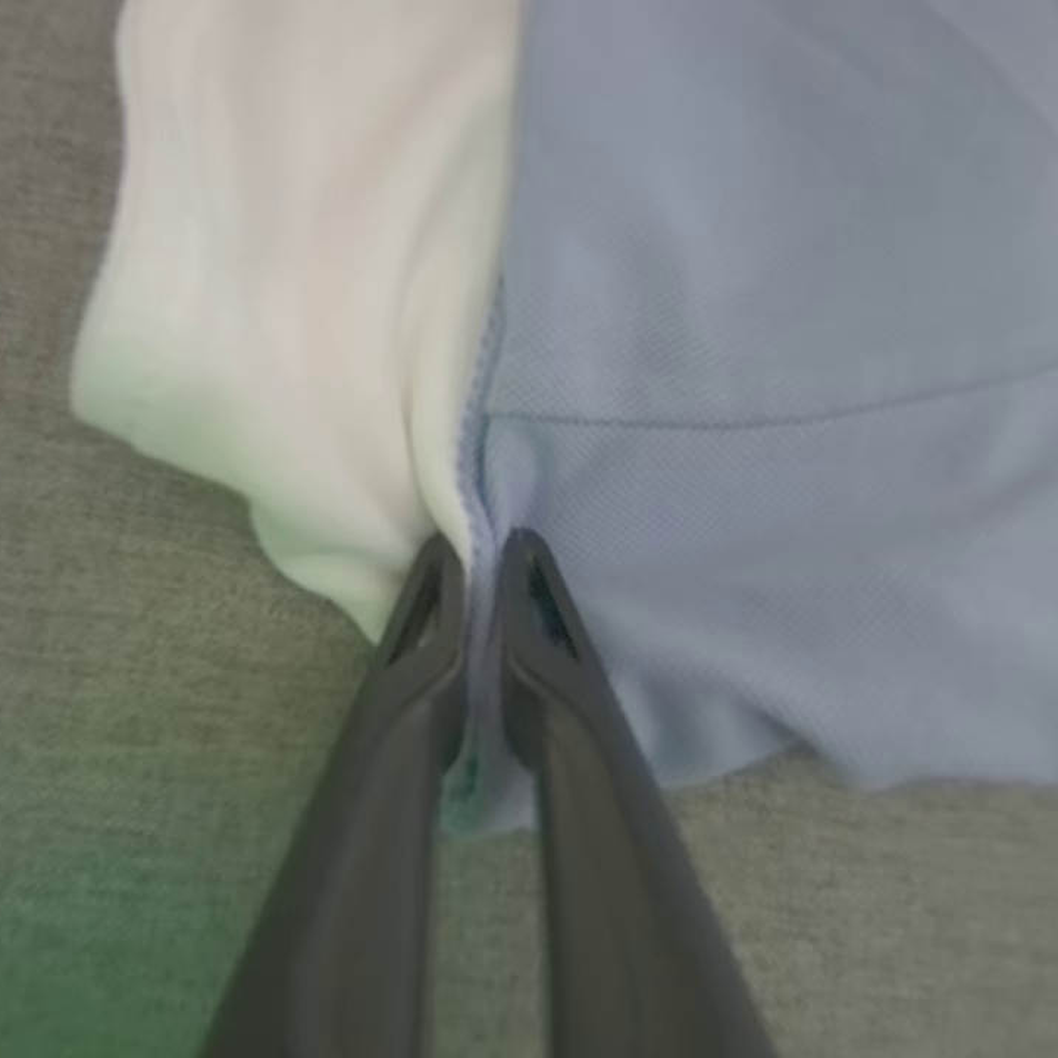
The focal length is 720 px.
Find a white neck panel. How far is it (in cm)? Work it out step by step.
Pixel: (300, 296)
Edge pixels: (94, 285), (485, 324)
Size in pixels = sqrt((485 - 94)**2 + (324 - 285)**2) = 393 px
Real size ~ 5.2 cm
Depth = focal length * real size / size in pixels = 720 * 5.2 / 393 = 9.5 cm
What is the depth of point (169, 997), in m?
0.08
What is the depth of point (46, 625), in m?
0.09
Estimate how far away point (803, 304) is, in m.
0.11
